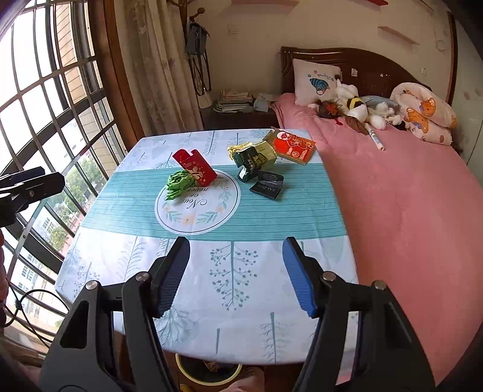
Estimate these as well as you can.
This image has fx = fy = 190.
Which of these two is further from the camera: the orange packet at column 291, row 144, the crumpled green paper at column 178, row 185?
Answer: orange packet
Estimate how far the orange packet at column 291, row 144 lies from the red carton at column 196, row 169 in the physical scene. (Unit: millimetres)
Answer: 291
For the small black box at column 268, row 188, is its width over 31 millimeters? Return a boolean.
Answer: True
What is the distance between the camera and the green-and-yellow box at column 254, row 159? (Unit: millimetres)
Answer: 426
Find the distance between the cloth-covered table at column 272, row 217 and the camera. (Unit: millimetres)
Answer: 378
